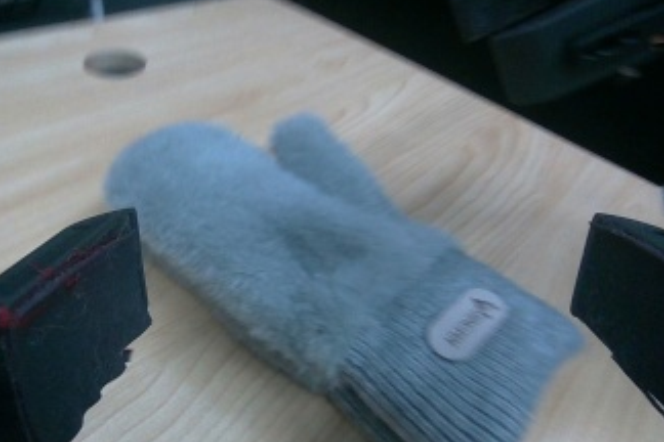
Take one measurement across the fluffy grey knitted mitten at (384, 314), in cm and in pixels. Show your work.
Physical size ≈ 19.6 cm
Endpoints: (157, 131), (524, 427)
Size in the image = √((524 − 157)² + (427 − 131)²) = 471 px
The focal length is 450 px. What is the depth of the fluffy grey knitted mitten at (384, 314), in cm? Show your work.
Distance = focal length × physical size ÷ size in the image = 450 × 19.6 ÷ 471 = 18.7 cm
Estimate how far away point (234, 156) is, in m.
0.214
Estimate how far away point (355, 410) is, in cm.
17.7
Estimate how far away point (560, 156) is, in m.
0.381
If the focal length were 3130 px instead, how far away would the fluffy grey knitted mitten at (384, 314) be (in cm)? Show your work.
Distance = focal length × physical size ÷ size in the image = 3130 × 19.6 ÷ 471 = 130.3 cm
